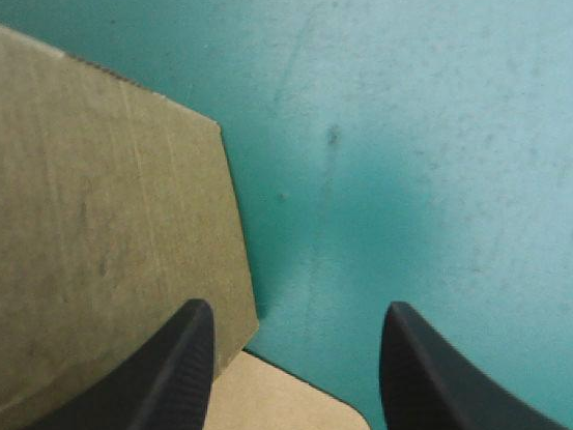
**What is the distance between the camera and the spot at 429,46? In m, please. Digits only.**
0.223

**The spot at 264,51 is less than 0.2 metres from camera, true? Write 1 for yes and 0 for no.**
0

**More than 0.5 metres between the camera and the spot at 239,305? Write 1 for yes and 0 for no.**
0

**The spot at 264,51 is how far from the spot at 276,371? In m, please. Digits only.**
0.154

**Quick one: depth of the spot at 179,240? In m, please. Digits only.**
0.171

